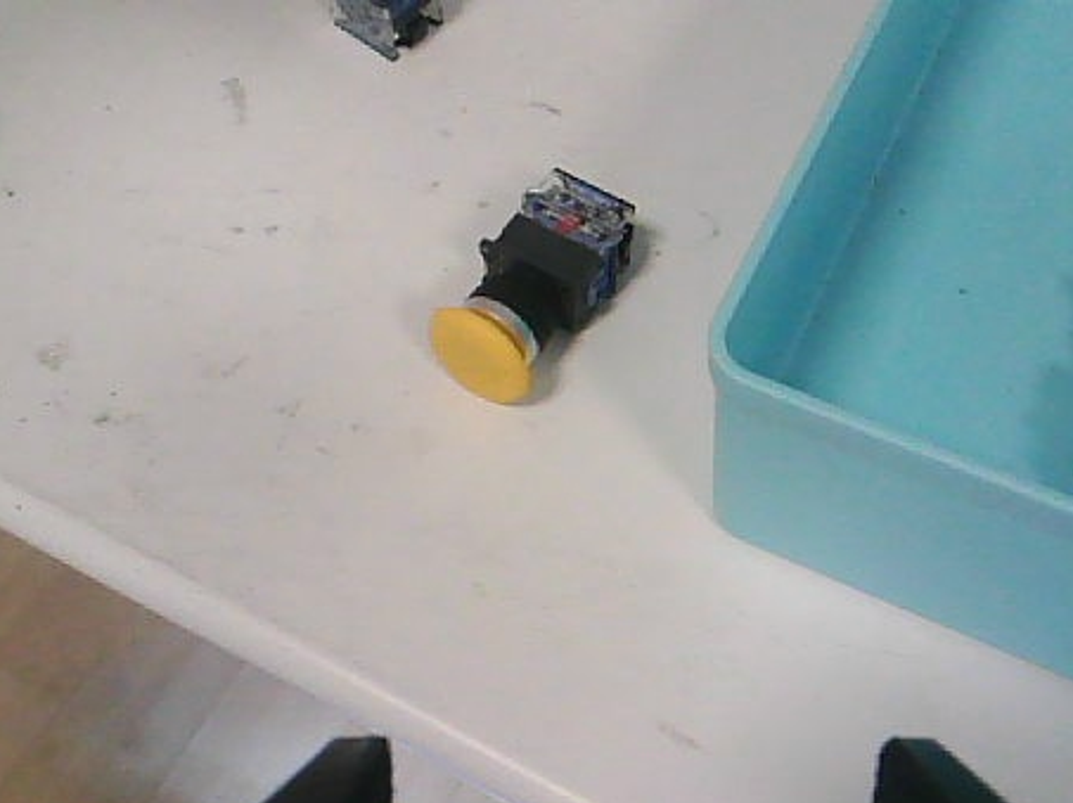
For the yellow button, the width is 3.9 cm.
